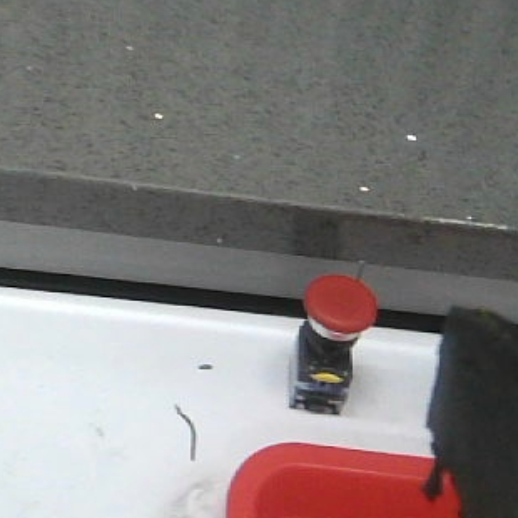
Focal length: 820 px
Determine the physical width of the red button. Tell me briefly. About 38 millimeters across.
depth of the red button
Answer in a sentence. The red button sits about 432 millimeters away.
